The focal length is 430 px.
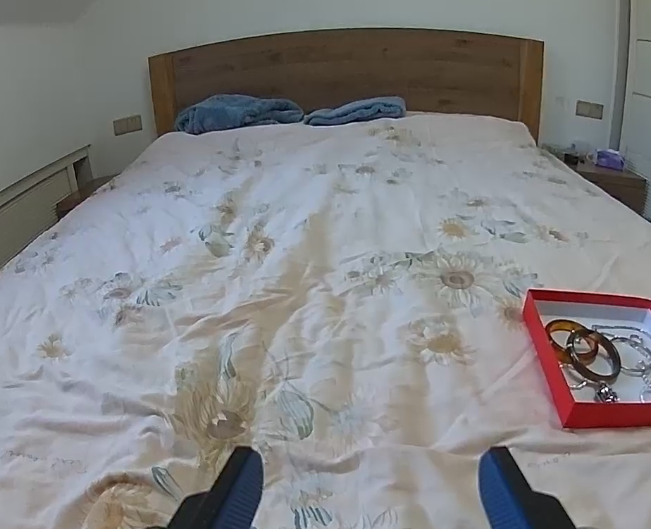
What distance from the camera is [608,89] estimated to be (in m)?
1.81

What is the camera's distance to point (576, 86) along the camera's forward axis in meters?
1.83

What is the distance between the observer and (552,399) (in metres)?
0.39

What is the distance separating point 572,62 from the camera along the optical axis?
69.93 inches

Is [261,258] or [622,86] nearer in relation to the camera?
[261,258]

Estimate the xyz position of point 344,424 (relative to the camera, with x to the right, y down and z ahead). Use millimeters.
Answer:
(17, 152, 392)

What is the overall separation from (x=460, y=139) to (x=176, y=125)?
1.11 meters

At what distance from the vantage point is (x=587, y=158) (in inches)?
74.01

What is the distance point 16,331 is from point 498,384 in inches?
28.89

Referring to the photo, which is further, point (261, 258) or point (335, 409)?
point (261, 258)

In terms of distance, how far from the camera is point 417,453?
1.105 feet

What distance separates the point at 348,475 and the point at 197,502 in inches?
11.11

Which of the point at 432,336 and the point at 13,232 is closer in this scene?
the point at 432,336

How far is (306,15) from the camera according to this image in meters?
1.79

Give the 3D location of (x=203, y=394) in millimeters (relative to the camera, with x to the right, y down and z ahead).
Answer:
(-131, 132, 431)

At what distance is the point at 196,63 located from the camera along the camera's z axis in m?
1.86

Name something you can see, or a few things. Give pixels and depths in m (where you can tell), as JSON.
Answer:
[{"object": "amber bangles", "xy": [587, 352]}, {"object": "red tray", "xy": [638, 415], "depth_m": 0.330}, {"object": "floral quilt", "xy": [273, 303], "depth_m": 0.577}]

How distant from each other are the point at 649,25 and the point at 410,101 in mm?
1295
